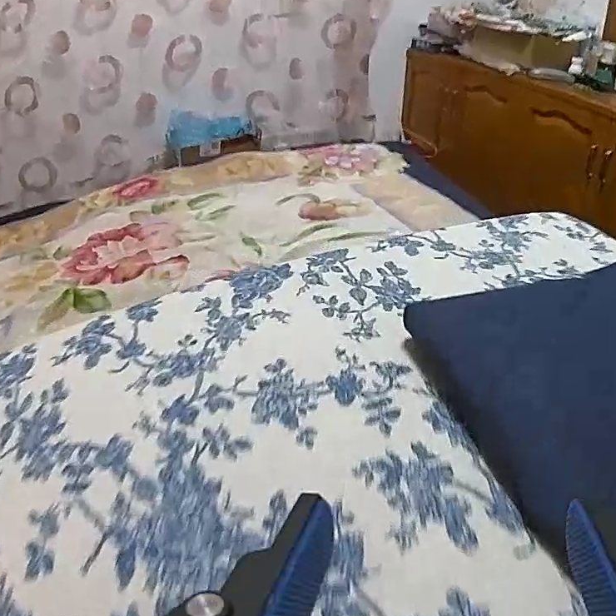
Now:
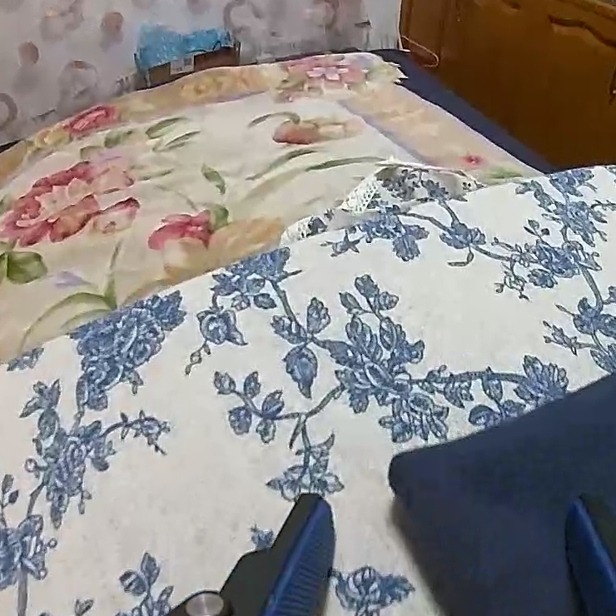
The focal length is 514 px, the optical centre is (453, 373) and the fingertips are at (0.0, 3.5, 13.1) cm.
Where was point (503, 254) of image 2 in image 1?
[465, 255]
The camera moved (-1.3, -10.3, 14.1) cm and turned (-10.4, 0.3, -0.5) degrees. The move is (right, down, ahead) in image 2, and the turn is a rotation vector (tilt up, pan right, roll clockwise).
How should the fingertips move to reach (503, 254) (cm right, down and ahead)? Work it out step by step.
Match in image 1: (465, 255)
Lens distortion: small
Without the rotation = (465, 255) rotated by (10.4, -0.3, 0.5) degrees = (464, 151)
Disparity in y = 151 − 254 = -103 px
Pixels from centre = 151 − 373 = -222 px
Depth = (focal length × move down − pixels from centre × move ahead) / disparity = (514 × (-10.3) − (-222) × 14.1) / (-103) = (-5294.2 − (-3130.2)) / (-103) = -2164 / (-103) = 21.0 cm
Right of the camera = (x − centre x) × depth / focal length = (503 − 453) × 21.0 / 514 = 2.0 cm
Down from the camera = (y − centre y) × depth / focal length = (254 − 373) × 21.0 / 514 = -4.9 cm
From the fingertips = (right, down, depth) − fingertips = (2.0, -4.9, 21.0) − (0.0, 3.5, 13.1) = (2.0, -8.4, 7.9) cm
Would the fingertips close on that exact spot? no
